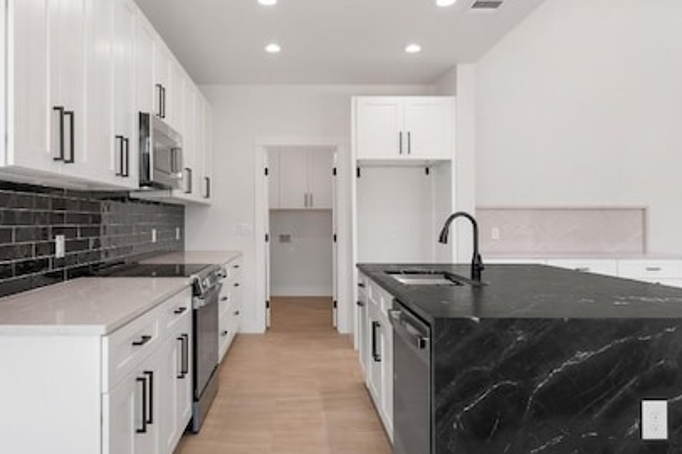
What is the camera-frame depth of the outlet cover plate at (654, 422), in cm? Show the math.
Opposite edges: (654, 398), (654, 441)
True span across the view ≈ 12.8 cm
Apparent span = 441 − 398 = 43 px
Focal length ≈ 500 px
Depth = focal length × true span ÷ apparent span = 500 × 12.8 ÷ 43 = 148.8 cm
